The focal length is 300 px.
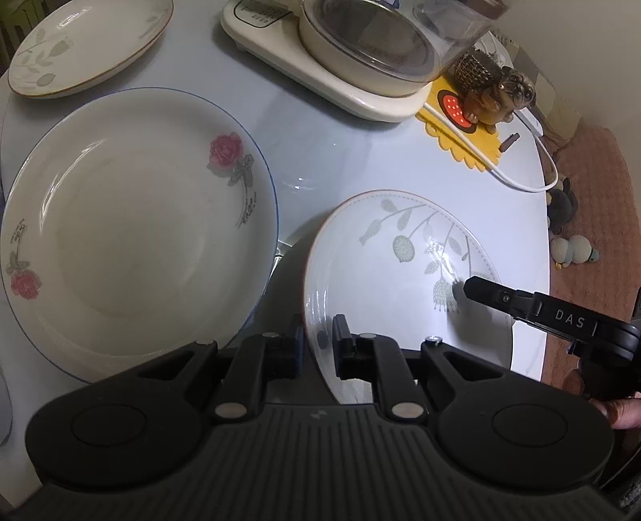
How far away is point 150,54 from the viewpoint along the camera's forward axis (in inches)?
7.98

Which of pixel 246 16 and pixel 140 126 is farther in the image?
pixel 246 16

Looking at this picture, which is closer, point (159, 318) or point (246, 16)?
point (159, 318)

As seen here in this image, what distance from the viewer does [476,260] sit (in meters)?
0.235

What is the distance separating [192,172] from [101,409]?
0.514ft

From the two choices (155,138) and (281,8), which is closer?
(155,138)

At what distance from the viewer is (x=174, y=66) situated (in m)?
0.209

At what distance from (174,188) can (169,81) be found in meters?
0.117

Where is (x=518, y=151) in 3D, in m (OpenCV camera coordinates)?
(0.312, -0.157, 0.377)

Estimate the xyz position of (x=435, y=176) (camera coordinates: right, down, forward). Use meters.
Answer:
(0.118, -0.077, 0.284)

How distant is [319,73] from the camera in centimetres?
21.2

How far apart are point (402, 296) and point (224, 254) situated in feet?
0.417

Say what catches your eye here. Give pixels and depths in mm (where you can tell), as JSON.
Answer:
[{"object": "dog figurine", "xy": [497, 92], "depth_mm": 284}, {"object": "smaller leaf-patterned plate", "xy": [80, 52]}, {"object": "large rose-patterned plate", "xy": [132, 241], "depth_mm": 159}]

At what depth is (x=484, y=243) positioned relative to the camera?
0.293 meters

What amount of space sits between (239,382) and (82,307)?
13.6 centimetres

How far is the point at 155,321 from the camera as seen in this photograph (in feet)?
0.506

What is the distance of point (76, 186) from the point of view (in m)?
0.143

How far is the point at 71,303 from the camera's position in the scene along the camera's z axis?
0.435 feet
